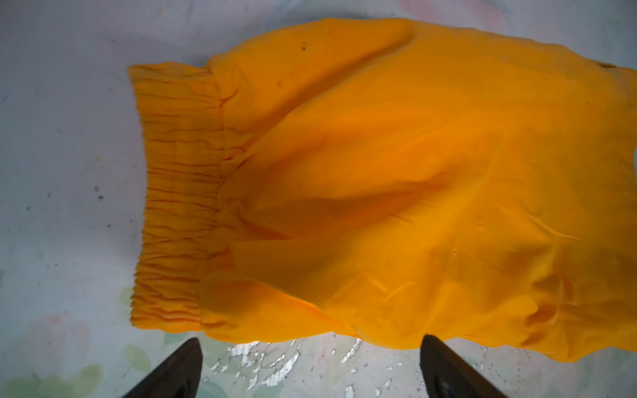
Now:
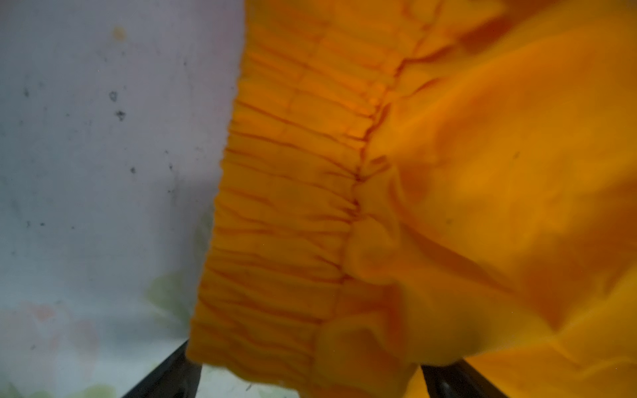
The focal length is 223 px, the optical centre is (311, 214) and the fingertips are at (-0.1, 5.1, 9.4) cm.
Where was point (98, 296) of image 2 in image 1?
[89, 304]
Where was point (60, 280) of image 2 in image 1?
[66, 297]
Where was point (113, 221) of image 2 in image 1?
[97, 256]
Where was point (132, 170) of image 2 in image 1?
[108, 226]
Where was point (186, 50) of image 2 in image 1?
[135, 159]
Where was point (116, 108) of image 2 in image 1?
[98, 194]
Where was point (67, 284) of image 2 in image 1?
[70, 299]
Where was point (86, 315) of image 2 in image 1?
[82, 318]
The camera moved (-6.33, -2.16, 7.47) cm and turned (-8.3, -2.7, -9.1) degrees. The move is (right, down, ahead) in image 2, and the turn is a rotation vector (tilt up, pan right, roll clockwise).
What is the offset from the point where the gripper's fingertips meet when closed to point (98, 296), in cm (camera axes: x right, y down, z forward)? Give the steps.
Match in image 1: (89, 304)
Lens distortion: small
Corrected for the turn = (89, 304) rotated by (8.3, 2.7, 9.1) degrees = (108, 233)
Parallax in y = 233 - 296 = -63 px
Pixels from centre = 233 - 214 = 19 px
Depth = (focal length * move down - pixels from centre * move ahead) / parallax = (223 * (-2.16) - 19 * 7.47) / (-63) = (-481.68 - 141.93) / (-63) = -623.61 / (-63) = 9.9 cm
Right of the camera ~ -9.5 cm
Down from the camera ~ 3.4 cm
From the fingertips = (right, down, depth) - fingertips = (-9.5, 3.4, 9.9) - (-0.1, 5.1, 9.4) = (-9.4, -1.7, 0.5) cm
Between the fingers? no
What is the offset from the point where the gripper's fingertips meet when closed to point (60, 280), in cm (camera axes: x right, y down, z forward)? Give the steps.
Match in image 1: (66, 297)
Lens distortion: small, but non-square pixels can throw off triangulation
Depth ~ 9.0 cm
Right of the camera ~ -10.1 cm
Down from the camera ~ 2.5 cm
From the fingertips = (right, down, depth) - fingertips = (-10.1, 2.5, 9.0) - (-0.1, 5.1, 9.4) = (-10.0, -2.6, -0.4) cm
Between the fingers? no
